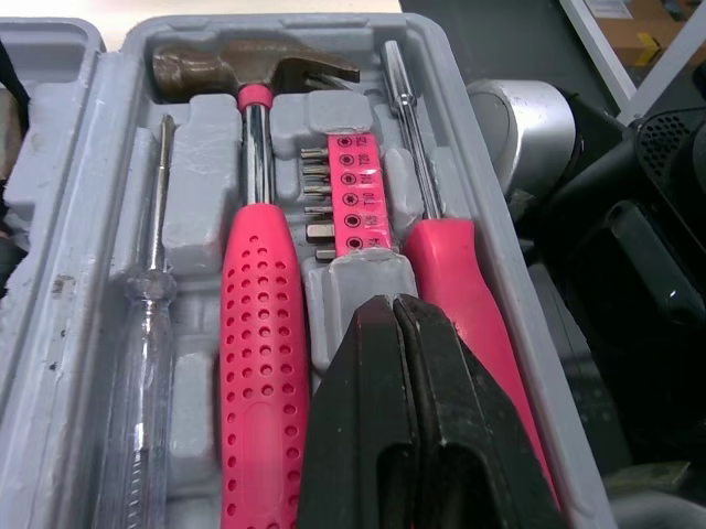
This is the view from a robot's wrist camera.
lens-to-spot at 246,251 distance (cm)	11.1
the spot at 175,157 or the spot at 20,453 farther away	spot at 175,157
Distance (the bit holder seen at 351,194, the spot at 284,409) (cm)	6.1
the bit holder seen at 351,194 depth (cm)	12.5
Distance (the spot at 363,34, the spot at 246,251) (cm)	9.8
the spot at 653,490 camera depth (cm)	17.7
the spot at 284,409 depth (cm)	9.6
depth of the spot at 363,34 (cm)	15.7
